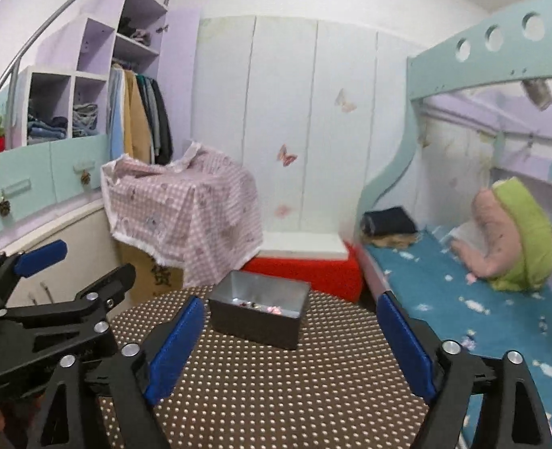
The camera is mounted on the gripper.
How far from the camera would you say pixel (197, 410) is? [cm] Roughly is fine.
about 23 cm

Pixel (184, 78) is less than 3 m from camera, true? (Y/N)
Y

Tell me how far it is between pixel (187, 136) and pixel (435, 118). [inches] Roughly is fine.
about 66 in

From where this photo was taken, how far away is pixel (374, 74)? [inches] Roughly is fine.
about 52 in

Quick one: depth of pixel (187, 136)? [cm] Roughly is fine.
about 145 cm

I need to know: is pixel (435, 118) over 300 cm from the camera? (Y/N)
N

